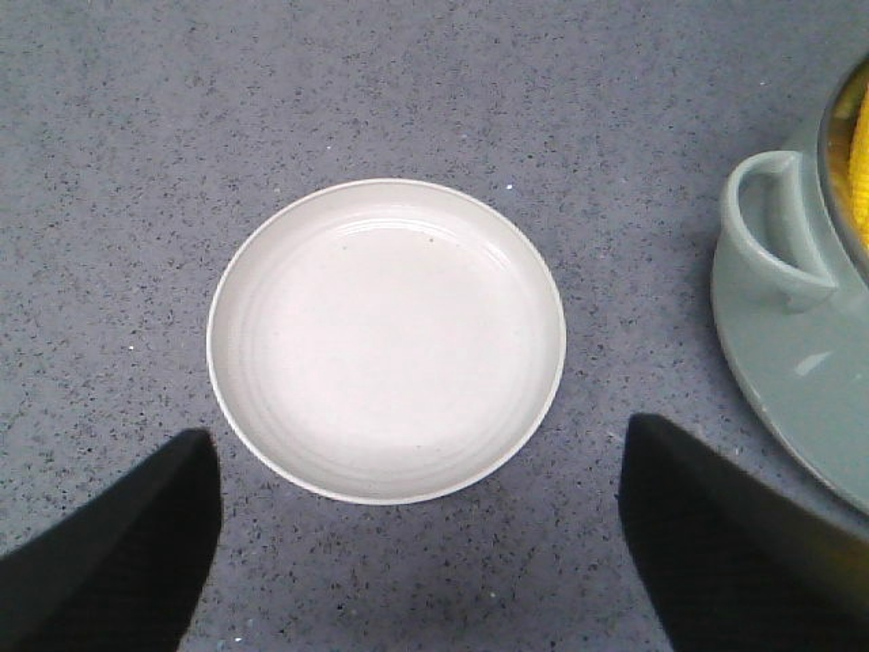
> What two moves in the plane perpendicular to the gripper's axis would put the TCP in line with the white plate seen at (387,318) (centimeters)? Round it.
left 1 centimeter, then down 8 centimeters
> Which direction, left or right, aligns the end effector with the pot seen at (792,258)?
right
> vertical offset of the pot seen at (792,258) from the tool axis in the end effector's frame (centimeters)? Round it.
down 2 centimeters
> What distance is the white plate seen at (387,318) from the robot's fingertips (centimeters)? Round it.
27 centimeters
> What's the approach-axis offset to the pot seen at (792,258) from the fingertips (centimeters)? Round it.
18 centimeters
